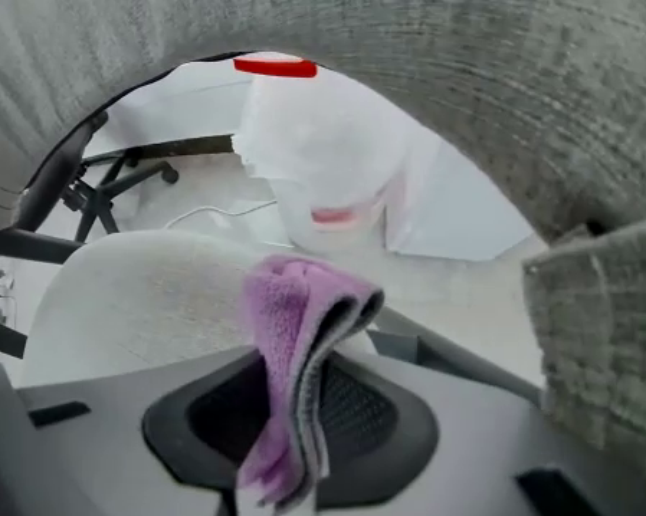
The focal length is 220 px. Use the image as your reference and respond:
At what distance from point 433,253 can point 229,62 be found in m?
0.756

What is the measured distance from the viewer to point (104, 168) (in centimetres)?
76.7

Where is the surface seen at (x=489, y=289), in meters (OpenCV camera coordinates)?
(0.458, 0.092, 0.533)

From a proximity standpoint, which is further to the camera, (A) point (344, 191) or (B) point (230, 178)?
(B) point (230, 178)

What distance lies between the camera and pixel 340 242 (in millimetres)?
544

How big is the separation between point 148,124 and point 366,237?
3.049 feet

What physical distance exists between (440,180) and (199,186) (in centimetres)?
80.8

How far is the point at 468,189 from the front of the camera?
335 mm

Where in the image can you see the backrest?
[433, 9]

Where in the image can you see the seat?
(138, 288)

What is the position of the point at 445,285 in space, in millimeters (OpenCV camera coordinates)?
(323, 75, 548)

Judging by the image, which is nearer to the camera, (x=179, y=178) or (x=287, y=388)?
(x=287, y=388)

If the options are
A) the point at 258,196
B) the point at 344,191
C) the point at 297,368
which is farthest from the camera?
the point at 258,196

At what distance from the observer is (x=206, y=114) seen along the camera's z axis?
1.911 feet

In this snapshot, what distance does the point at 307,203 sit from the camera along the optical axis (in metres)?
0.389

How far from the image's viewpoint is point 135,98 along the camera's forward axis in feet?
1.631

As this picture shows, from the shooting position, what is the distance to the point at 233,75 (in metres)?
0.457

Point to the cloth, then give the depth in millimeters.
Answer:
[292,362], 87 millimeters

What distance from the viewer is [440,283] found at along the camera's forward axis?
1.803 feet

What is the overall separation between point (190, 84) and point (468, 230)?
2.885ft
